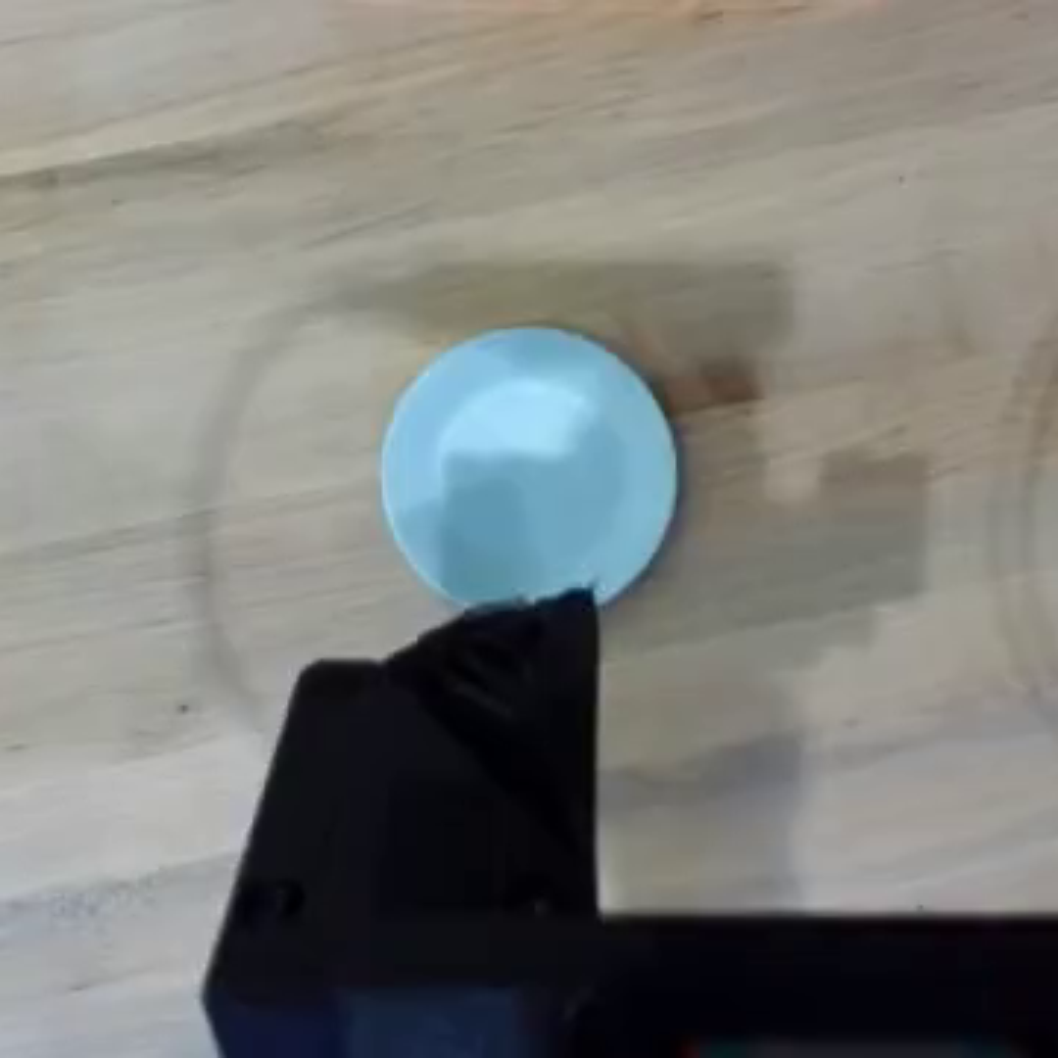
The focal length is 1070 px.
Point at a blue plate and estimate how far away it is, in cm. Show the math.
Location: (530, 451)
Opposite edges: (383, 467), (674, 467)
Size in the image = 674 − 383 = 291 px
Actual size ≈ 11.4 cm
Depth = focal length × actual size / size in the image = 1070 × 11.4 / 291 = 41.9 cm
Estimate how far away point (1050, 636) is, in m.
0.446
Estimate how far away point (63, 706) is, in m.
0.427
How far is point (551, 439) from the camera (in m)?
0.420
